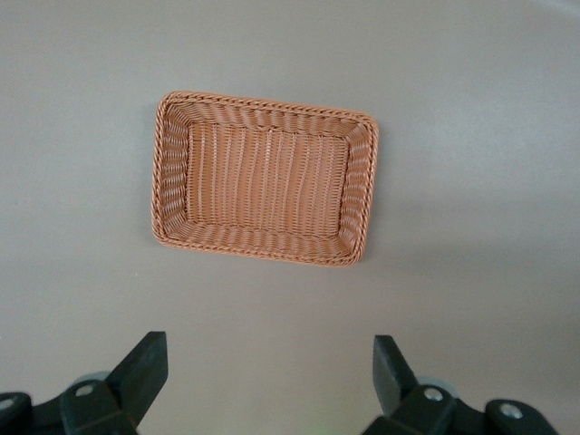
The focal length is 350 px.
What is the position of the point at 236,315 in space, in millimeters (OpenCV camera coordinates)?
(-105, 175, 649)

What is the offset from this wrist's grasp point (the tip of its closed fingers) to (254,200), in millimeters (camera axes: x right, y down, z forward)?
(-57, -98, 447)

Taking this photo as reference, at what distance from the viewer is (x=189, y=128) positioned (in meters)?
0.593

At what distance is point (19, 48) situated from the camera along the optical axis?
0.584m

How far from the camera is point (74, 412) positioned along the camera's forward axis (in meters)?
0.097

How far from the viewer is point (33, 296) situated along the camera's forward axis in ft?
2.127

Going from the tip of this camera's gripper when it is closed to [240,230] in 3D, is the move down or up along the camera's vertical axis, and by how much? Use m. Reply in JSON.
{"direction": "up", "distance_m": 0.046}

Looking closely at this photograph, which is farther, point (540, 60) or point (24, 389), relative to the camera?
point (24, 389)

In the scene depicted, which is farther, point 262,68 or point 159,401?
point 159,401

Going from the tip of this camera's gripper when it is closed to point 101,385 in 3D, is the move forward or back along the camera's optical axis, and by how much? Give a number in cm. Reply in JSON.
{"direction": "back", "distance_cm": 5.2}

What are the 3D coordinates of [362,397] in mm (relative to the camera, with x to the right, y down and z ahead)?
(135, 338, 671)

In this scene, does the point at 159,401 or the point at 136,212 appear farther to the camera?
the point at 159,401

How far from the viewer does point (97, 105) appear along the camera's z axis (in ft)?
1.956

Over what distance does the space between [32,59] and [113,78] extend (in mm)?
138

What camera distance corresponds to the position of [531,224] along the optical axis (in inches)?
24.34

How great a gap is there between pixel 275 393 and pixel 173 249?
0.337 m

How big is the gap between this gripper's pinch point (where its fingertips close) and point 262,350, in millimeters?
529

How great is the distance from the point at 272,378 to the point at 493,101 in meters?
0.633

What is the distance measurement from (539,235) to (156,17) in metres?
0.759

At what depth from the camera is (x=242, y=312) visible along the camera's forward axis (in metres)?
0.648

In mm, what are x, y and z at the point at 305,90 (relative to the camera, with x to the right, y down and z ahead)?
(22, -220, 589)

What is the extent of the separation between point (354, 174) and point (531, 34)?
0.369 metres

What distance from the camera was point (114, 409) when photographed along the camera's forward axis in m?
0.099

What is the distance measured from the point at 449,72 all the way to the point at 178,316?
64.0cm

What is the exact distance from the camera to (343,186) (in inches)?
23.76
